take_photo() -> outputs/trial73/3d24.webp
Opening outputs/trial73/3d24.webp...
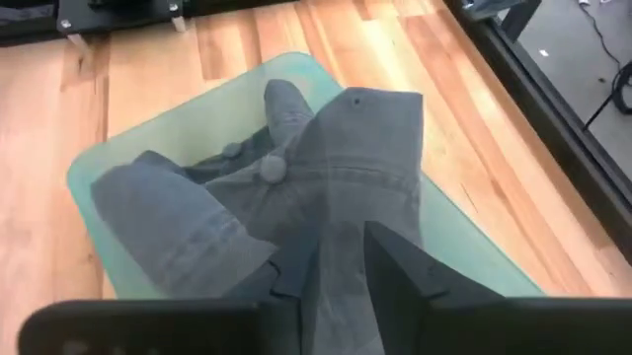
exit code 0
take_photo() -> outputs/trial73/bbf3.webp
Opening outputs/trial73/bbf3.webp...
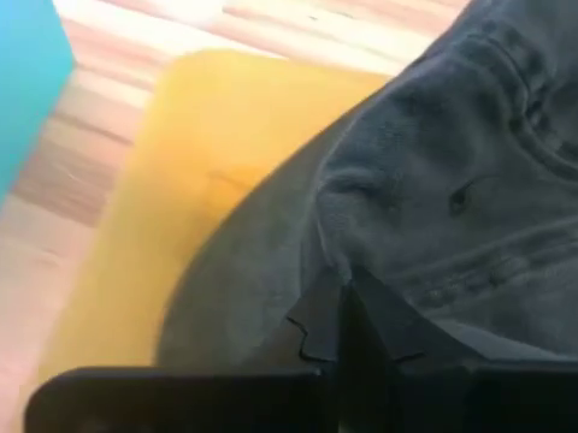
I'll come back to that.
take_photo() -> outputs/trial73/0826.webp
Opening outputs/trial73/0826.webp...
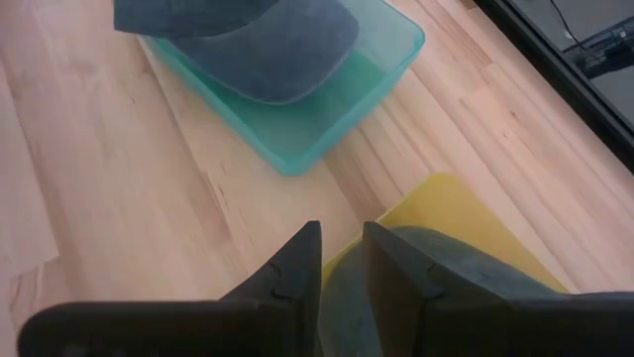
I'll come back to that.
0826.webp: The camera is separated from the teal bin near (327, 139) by 330 mm.
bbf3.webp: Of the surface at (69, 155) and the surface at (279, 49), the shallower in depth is the surface at (69, 155).
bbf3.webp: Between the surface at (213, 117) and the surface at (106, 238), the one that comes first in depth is the surface at (106, 238).
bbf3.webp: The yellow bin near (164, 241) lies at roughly 197 mm from the camera.
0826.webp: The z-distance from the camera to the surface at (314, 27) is 271 mm.
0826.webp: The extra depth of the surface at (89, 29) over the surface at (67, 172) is 57 mm.
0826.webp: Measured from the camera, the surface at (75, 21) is 370 mm away.
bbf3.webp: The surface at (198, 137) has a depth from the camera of 224 mm.
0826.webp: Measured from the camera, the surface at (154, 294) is 277 mm away.
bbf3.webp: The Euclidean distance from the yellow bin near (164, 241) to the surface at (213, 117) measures 80 mm.
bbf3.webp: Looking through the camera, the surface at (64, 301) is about 184 mm away.
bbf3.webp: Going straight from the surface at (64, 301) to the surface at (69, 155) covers 81 mm.
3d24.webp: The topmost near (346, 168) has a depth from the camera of 164 mm.
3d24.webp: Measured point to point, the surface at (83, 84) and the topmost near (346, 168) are 307 mm apart.
